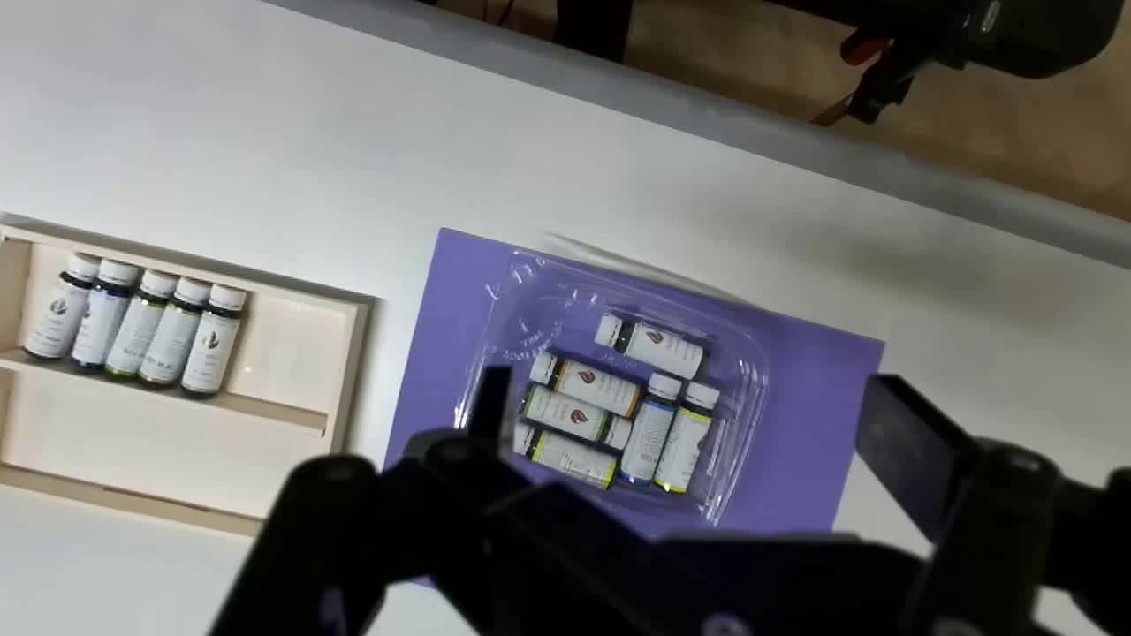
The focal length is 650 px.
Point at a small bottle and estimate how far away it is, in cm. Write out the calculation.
Location: (56, 328)
Opposite edges: (40, 358), (92, 257)
Size in the image = √((92 − 40)² + (358 − 257)²) = 114 px
True size ≈ 8.2 cm
Depth = focal length × true size ÷ size in the image = 650 × 8.2 ÷ 114 = 46.8 cm
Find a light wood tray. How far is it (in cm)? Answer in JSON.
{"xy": [116, 444], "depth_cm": 47.9}
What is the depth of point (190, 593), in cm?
48.9
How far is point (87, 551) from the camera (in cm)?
48.7
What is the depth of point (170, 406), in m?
0.47
